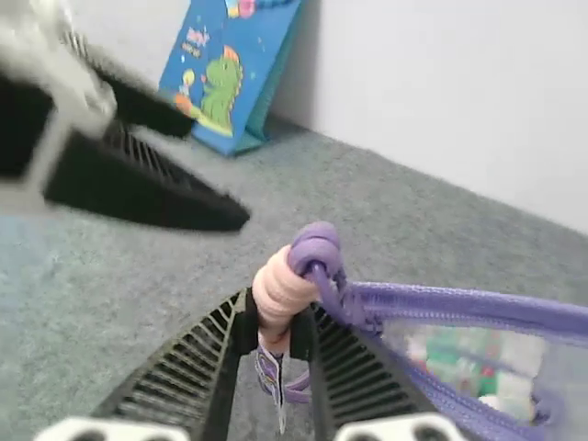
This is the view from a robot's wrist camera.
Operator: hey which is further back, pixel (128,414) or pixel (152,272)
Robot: Pixel (152,272) is farther.
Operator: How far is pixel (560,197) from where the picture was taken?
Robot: Roughly 17.6 in from the viewpoint.
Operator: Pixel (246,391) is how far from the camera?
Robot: I'd estimate 11.6 in.
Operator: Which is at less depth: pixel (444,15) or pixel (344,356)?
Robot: Pixel (344,356) is nearer the lens.
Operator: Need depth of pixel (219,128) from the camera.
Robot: Approximately 22.9 in.
